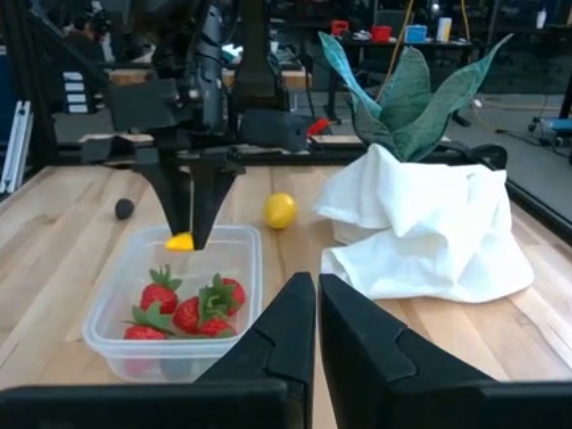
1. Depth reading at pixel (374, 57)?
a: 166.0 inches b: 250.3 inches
a
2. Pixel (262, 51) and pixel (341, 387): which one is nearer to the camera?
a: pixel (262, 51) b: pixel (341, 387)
b
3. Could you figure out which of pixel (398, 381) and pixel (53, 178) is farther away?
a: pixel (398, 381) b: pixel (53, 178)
b
